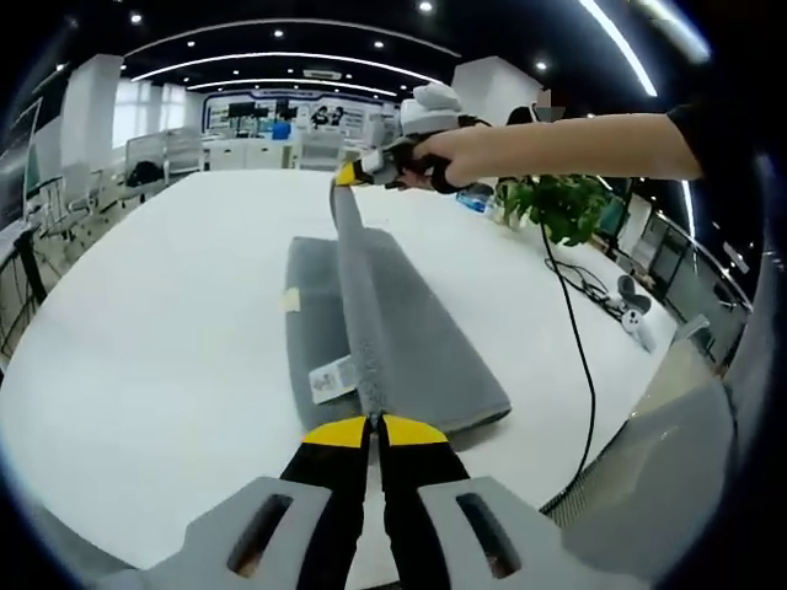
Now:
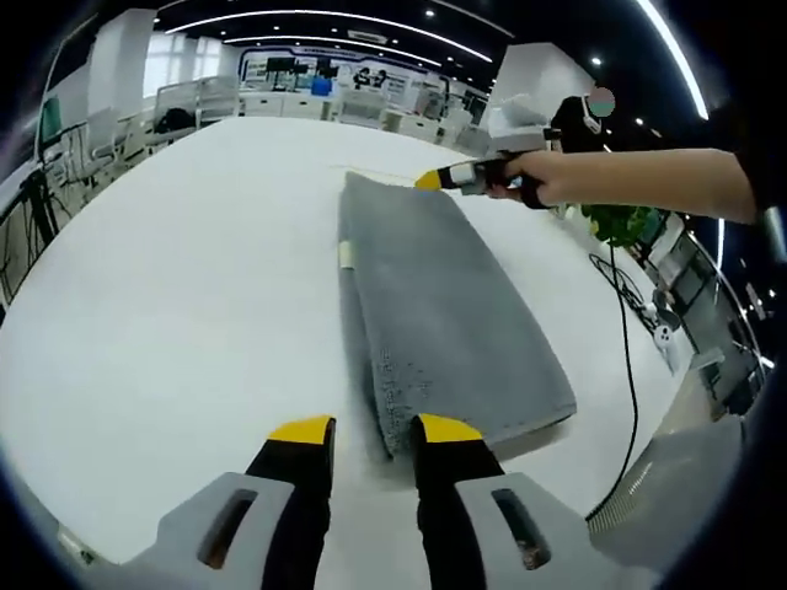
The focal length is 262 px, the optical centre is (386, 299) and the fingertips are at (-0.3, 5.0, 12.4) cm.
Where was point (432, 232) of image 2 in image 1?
[366, 271]
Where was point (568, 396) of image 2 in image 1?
[498, 398]
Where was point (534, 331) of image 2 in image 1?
[463, 346]
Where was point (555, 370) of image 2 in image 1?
[485, 378]
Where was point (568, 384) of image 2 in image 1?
[500, 387]
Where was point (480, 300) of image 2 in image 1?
[405, 323]
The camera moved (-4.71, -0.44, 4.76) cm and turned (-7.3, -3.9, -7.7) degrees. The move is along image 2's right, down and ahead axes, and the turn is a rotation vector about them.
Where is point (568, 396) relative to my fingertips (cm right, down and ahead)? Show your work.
Match in image 1: (498, 398)
Lens distortion: too large to triangulate
Depth ≈ 15.9 cm
Right of the camera ≈ 14.4 cm
Down from the camera ≈ 7.7 cm
From the fingertips = (right, down, depth) - fingertips = (14.4, 7.7, 15.9) - (-0.3, 5.0, 12.4) = (14.7, 2.7, 3.5) cm
Between the fingers? no
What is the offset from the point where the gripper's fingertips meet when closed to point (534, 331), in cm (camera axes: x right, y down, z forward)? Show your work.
Match in image 1: (463, 346)
Lens distortion: too large to triangulate
Depth ≈ 20.5 cm
Right of the camera ≈ 13.2 cm
Down from the camera ≈ 2.8 cm
From the fingertips = (right, down, depth) - fingertips = (13.2, 2.8, 20.5) - (-0.3, 5.0, 12.4) = (13.5, -2.2, 8.1) cm
Between the fingers? no
